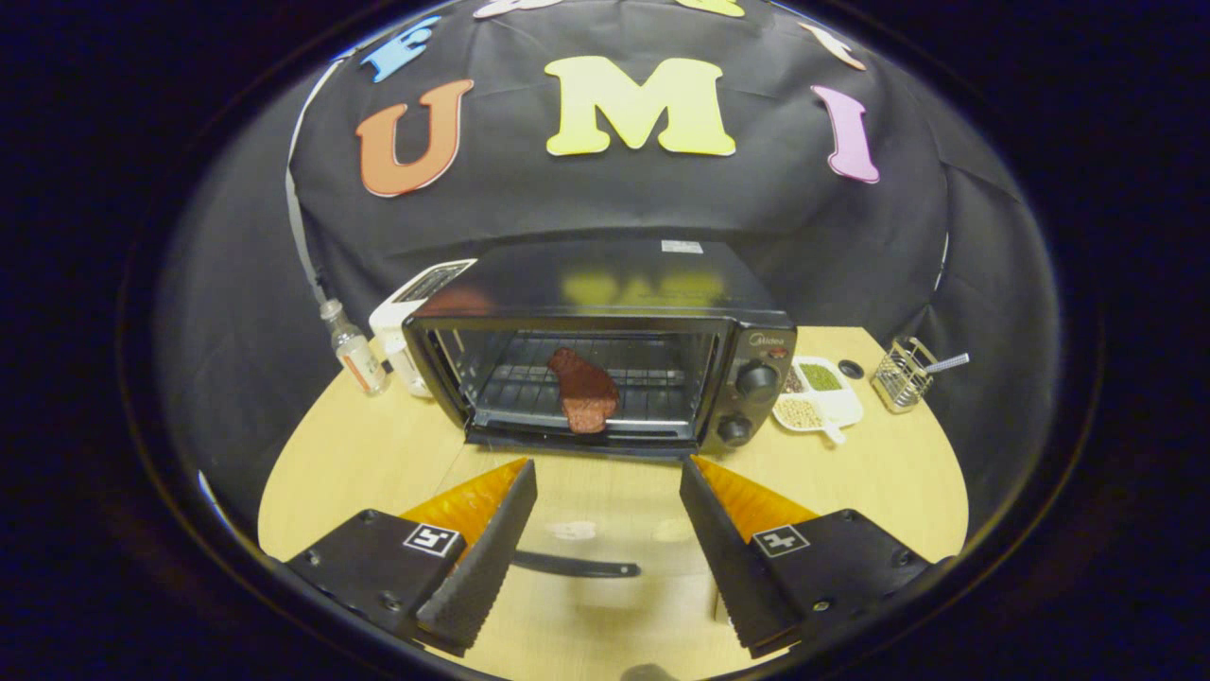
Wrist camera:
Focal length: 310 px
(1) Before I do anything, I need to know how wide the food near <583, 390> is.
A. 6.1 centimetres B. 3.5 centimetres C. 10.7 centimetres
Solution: A.
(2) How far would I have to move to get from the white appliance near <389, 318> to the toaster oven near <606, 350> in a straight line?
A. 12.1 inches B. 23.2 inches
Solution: A.
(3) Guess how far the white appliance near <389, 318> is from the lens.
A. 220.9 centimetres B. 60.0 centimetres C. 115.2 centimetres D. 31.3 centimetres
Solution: D.
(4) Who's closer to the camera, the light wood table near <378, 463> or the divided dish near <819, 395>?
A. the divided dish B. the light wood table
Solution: B.
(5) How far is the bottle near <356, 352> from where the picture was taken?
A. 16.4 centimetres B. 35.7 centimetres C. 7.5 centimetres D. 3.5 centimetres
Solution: B.
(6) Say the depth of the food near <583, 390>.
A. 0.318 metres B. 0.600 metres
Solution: A.
